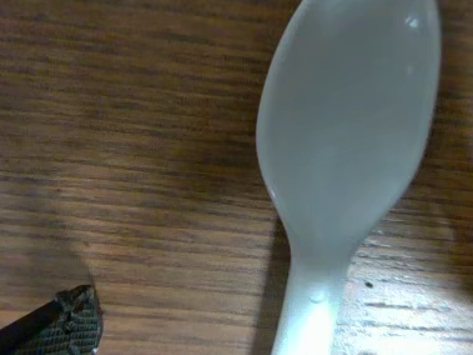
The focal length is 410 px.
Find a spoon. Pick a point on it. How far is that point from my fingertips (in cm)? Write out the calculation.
Where the fingertips would meet: pixel (283, 308), depth: about 9.5 cm
Spoon: pixel (351, 88), depth: about 7.7 cm
Ahead = object depth - fingertip depth = 7.7 - 9.5 = -1.8 cm
Right of the fingertips: about 1.3 cm
Down from the fingertips: about -4.8 cm
Distance = sqrt(ahead^2 + right^2 + down^2) = sqrt((-1.8)^2 + 1.3^2 + (-4.8)^2) = 5.3 cm
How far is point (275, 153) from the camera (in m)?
0.080
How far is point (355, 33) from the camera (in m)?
0.073
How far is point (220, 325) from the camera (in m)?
0.102
